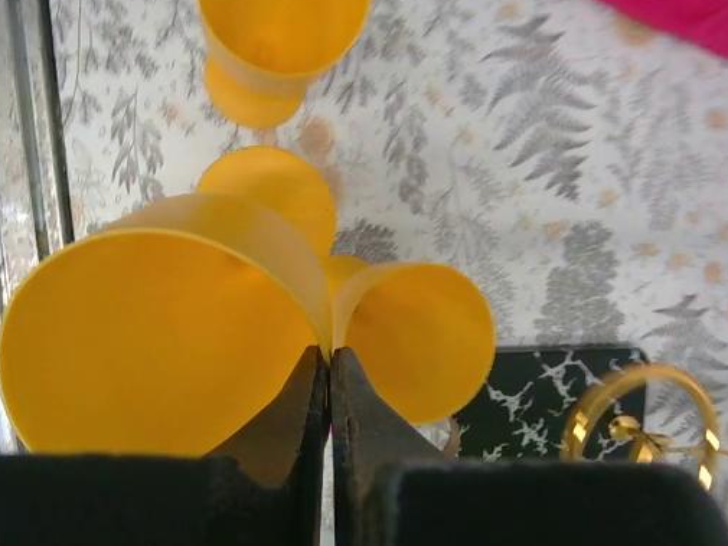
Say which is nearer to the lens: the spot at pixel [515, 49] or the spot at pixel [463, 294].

the spot at pixel [463, 294]

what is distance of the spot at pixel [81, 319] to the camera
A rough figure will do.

159 millimeters

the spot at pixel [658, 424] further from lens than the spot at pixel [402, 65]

yes

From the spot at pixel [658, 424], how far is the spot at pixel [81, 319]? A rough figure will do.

535 millimeters

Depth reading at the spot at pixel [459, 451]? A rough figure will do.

461 millimeters

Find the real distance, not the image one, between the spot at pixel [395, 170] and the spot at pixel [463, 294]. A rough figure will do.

176 millimeters

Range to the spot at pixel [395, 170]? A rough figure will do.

449 millimeters

